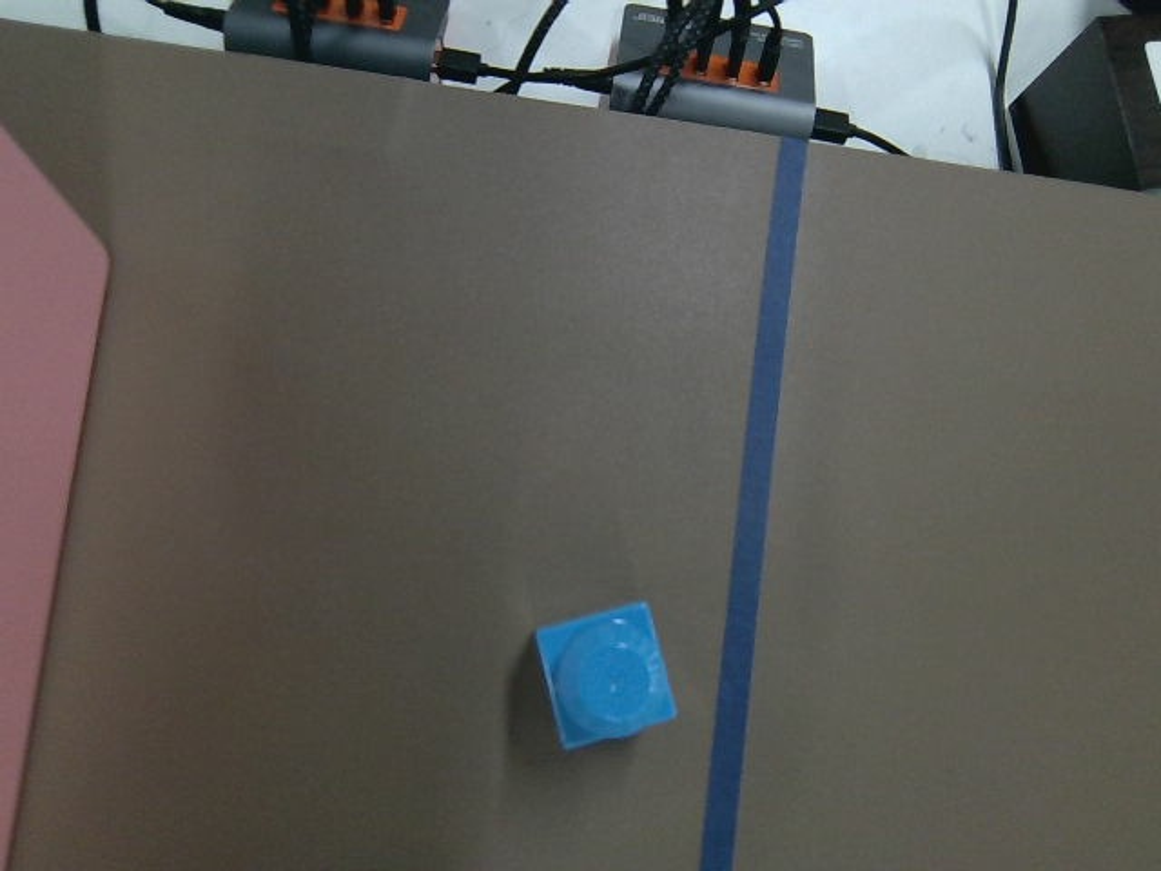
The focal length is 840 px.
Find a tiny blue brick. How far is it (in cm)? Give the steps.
Position in the image: (603, 661)
Opposite edges: (590, 616), (621, 738)
Size in the image = √((621 − 590)² + (738 − 616)²) = 126 px
True size ≈ 3.1 cm
Depth = focal length × true size ÷ size in the image = 840 × 3.1 ÷ 126 = 20.7 cm
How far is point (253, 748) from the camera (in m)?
0.25
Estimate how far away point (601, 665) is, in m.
0.21
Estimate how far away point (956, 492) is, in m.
0.28
